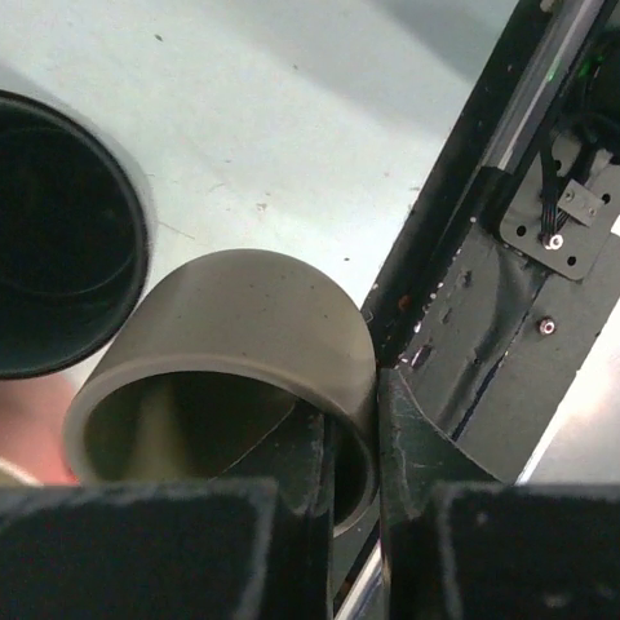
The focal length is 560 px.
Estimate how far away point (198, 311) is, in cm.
10.8
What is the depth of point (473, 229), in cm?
31.0
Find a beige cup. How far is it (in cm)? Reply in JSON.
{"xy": [243, 339], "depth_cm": 10.2}
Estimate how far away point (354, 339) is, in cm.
12.2
